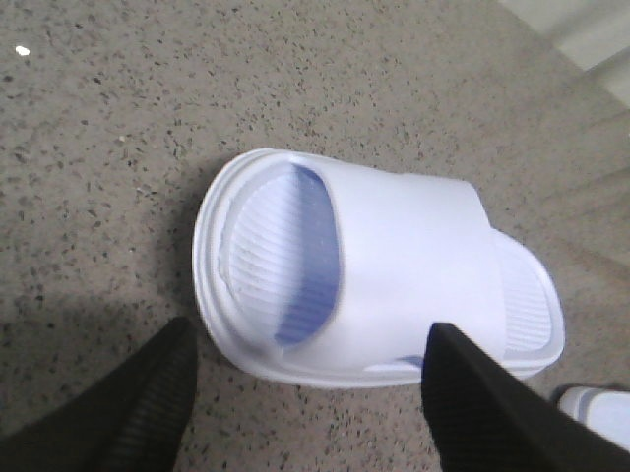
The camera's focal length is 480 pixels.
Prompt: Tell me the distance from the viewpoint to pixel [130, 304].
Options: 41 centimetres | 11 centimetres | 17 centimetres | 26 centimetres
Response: 17 centimetres

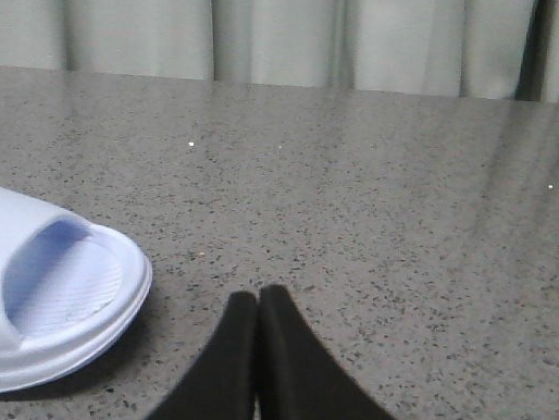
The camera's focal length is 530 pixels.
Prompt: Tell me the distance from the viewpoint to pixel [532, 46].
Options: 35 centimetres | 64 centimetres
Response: 64 centimetres

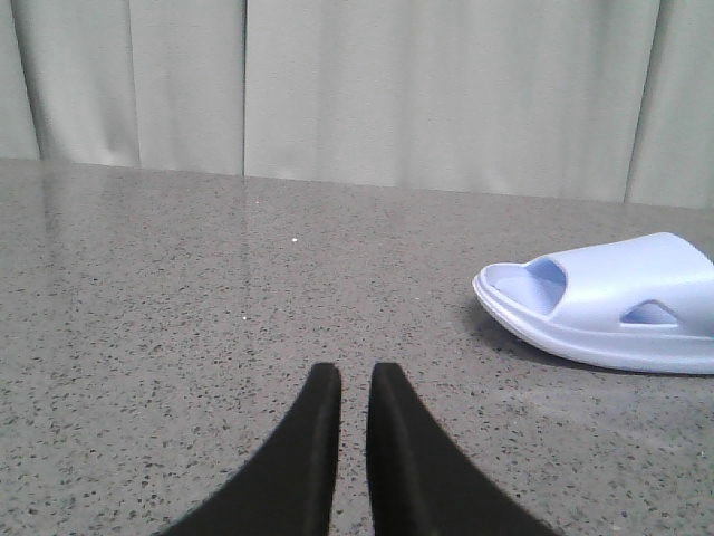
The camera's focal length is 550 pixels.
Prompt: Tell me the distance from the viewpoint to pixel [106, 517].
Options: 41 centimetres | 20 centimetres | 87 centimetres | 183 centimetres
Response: 20 centimetres

